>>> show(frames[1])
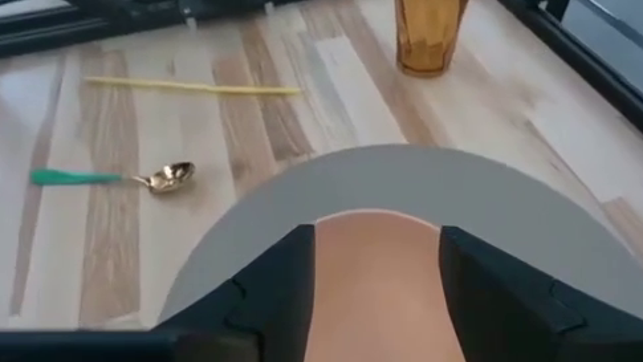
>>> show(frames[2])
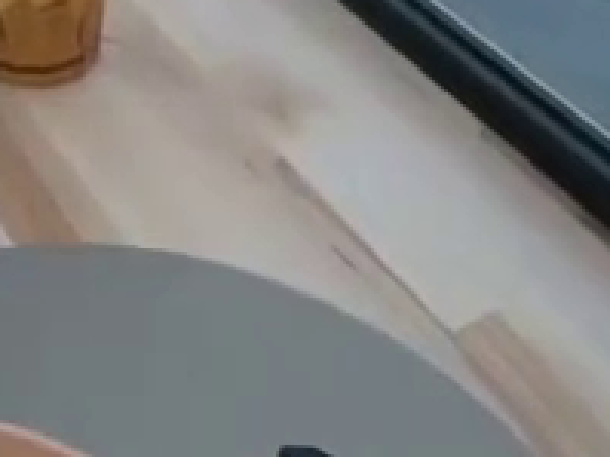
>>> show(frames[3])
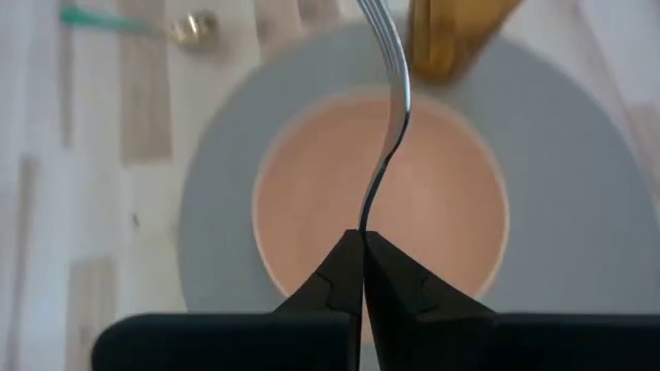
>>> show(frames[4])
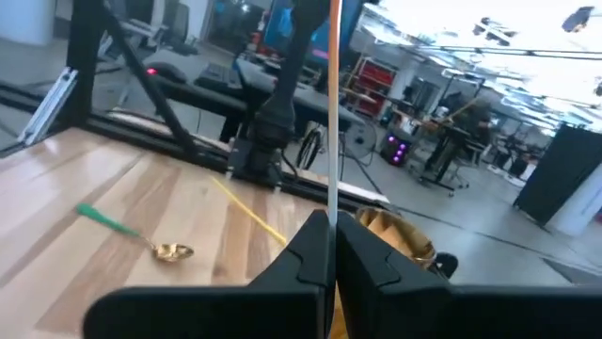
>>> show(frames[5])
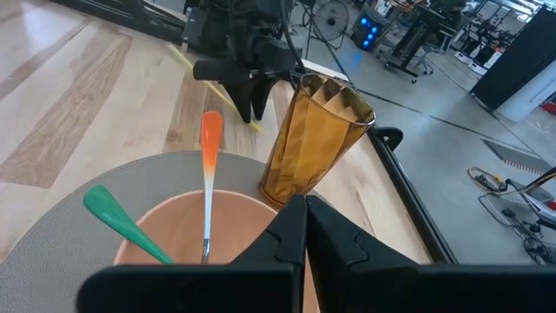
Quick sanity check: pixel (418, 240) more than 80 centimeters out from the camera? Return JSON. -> {"estimate": false}
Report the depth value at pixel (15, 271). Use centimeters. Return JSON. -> {"estimate_cm": 21.5}
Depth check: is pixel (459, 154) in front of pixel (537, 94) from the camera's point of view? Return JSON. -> {"estimate": true}
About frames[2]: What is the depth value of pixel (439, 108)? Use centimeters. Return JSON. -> {"estimate_cm": 52.9}
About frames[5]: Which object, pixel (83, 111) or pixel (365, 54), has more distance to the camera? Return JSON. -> {"estimate": "pixel (365, 54)"}
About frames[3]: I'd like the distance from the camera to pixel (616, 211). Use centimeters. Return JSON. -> {"estimate_cm": 28.5}
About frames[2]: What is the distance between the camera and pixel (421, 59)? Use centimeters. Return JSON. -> {"estimate_cm": 54.7}
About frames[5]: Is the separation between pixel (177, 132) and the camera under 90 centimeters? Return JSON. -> {"estimate": true}
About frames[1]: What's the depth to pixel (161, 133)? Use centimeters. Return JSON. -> {"estimate_cm": 47.2}
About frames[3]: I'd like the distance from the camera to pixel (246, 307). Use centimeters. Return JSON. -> {"estimate_cm": 25.9}
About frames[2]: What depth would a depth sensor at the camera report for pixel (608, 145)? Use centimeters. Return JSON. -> {"estimate_cm": 49.7}
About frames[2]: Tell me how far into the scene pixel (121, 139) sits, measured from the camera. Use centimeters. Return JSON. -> {"estimate_cm": 47.9}
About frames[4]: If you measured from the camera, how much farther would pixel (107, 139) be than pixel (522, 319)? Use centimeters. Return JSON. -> {"estimate_cm": 56.9}
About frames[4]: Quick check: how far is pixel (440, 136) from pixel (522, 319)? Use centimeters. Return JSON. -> {"estimate_cm": 569.3}
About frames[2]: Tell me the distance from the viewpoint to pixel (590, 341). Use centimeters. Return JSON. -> {"estimate_cm": 43.8}
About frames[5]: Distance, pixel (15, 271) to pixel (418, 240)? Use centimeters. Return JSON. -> {"estimate_cm": 48.8}
